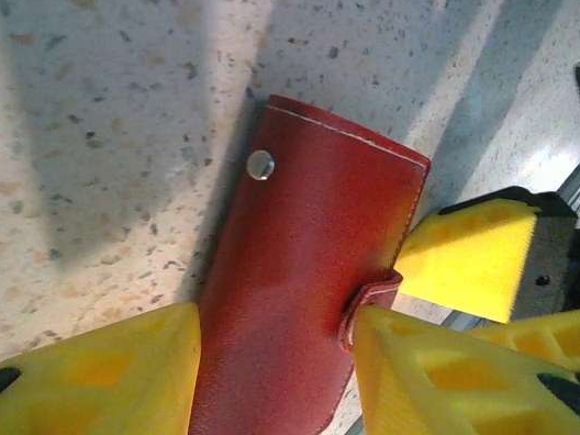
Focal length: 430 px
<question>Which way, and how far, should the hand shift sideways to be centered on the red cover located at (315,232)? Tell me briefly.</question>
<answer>Something like 0.9 centimeters to the right.</answer>
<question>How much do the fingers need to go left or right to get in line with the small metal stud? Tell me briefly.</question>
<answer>For the small metal stud: 0.4 centimeters to the left.</answer>
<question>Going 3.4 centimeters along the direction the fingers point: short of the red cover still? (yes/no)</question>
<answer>No</answer>
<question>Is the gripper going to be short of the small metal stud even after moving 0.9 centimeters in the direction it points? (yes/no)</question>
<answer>Yes</answer>
